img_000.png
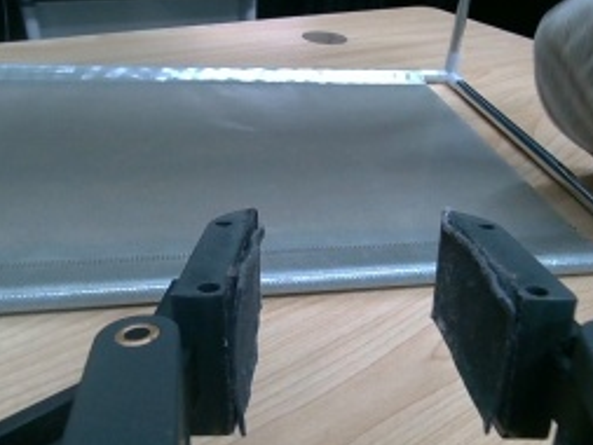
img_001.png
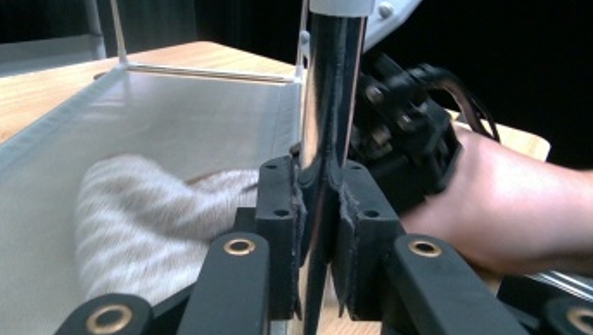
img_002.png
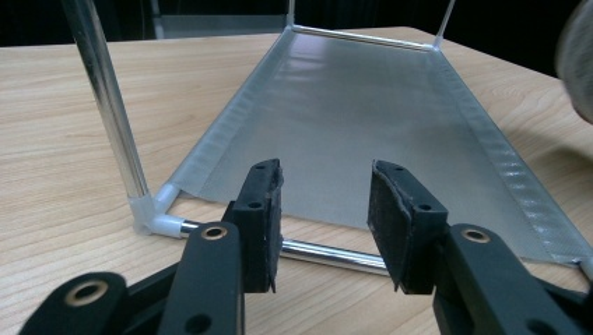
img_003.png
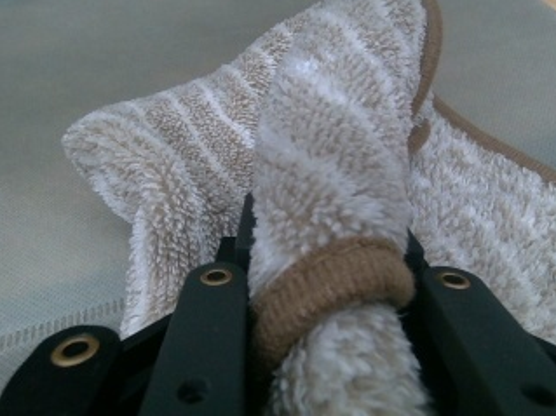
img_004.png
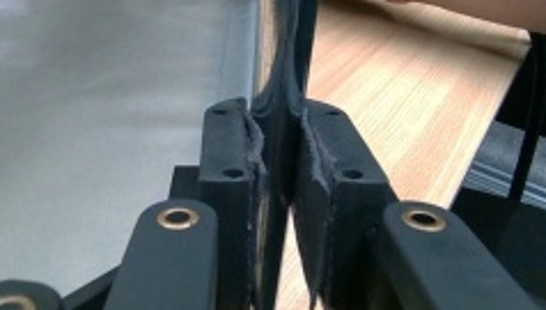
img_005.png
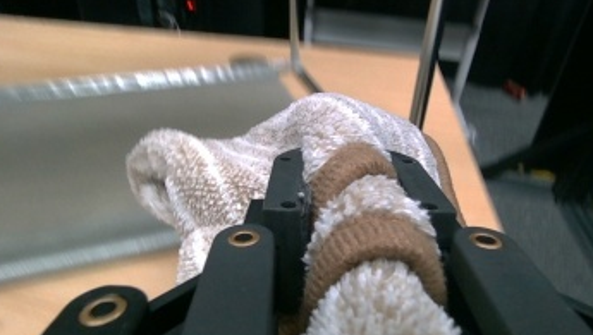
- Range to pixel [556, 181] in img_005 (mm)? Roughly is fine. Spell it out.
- One thousand two hundred sixty-six millimetres
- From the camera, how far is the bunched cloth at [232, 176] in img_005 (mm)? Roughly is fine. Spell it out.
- One hundred thirty-one millimetres
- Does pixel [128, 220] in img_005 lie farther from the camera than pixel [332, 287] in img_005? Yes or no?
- Yes
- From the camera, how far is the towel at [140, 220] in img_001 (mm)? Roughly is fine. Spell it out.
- Two hundred five millimetres
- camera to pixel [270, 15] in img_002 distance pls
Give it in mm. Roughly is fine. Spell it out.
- One thousand seven hundred seventy-five millimetres
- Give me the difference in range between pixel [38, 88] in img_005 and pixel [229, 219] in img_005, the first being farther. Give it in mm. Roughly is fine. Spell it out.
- Two hundred ninety-two millimetres
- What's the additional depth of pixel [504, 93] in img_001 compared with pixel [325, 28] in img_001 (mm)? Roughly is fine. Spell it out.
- Nine hundred twenty-eight millimetres
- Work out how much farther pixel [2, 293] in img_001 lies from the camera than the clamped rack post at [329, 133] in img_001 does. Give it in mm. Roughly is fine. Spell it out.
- One hundred sixteen millimetres
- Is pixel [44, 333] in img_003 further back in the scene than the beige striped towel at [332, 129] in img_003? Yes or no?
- Yes
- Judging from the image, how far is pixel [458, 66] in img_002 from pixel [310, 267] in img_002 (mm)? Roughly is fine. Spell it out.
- Four hundred sixty-four millimetres
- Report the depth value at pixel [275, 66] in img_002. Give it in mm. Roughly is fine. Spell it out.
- Four hundred millimetres
